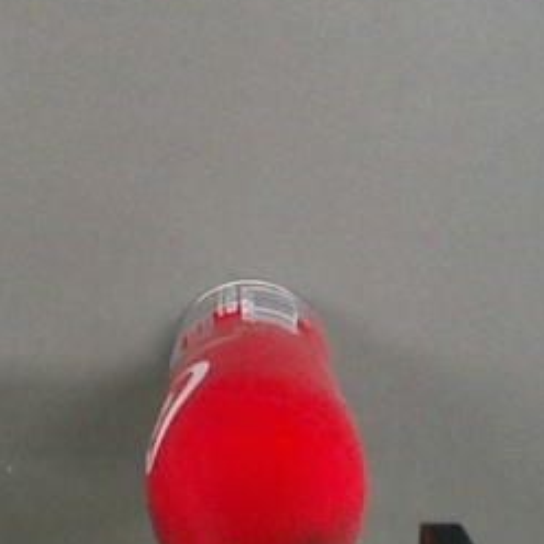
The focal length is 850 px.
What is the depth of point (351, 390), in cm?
30.5
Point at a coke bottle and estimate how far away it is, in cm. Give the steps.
Location: (256, 479)
Edge pixels: (155, 529), (357, 529)
Apparent size = 357 - 155 = 202 px
Real size ≈ 4.3 cm
Depth = focal length · real size / apparent size = 850 · 4.3 / 202 = 18.1 cm
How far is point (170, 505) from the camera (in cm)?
17.9
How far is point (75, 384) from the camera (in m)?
0.30
